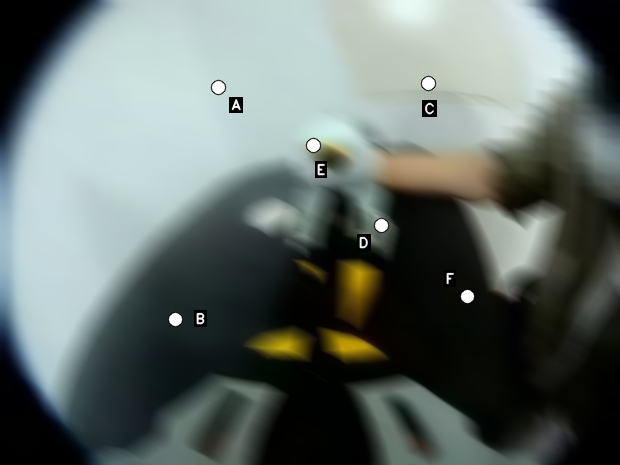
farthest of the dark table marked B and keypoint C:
Keypoint C.
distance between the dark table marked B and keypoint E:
25.6 centimetres.
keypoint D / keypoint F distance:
10.2 centimetres.
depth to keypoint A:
52.0 centimetres.
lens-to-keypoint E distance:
16.6 centimetres.
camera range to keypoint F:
13.3 centimetres.
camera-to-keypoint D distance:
17.6 centimetres.
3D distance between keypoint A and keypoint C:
68.7 centimetres.
